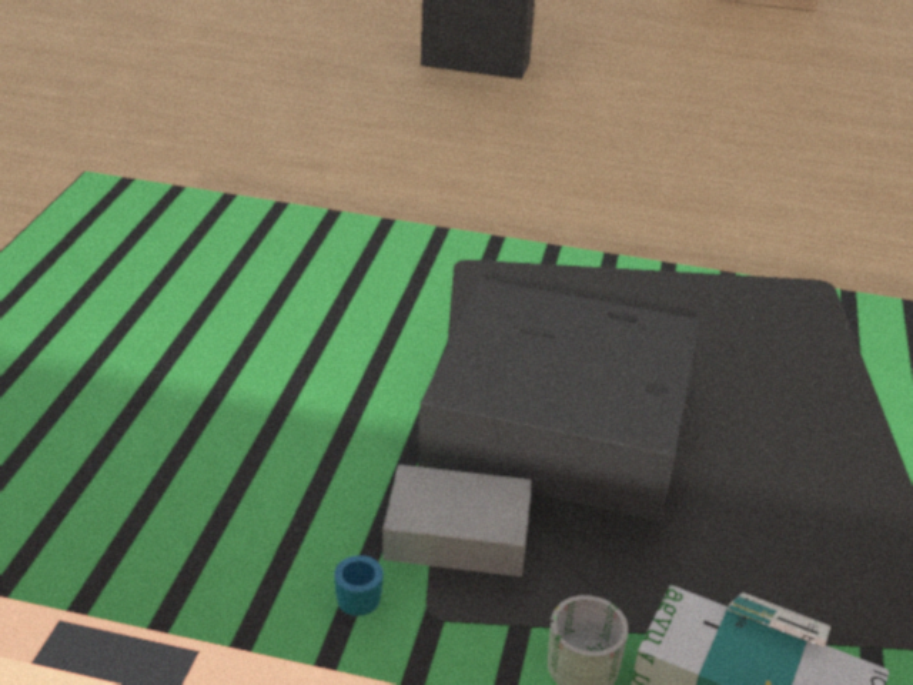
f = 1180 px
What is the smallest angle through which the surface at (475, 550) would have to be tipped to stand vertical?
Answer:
~0 deg
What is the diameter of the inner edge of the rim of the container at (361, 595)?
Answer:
~0.8 inches
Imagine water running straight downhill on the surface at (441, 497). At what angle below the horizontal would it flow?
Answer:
~0 deg
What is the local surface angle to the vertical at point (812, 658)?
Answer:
~90 deg
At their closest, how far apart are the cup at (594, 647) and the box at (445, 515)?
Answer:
~2.2 inches
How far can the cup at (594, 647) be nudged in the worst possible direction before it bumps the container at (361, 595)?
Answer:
~4.4 inches
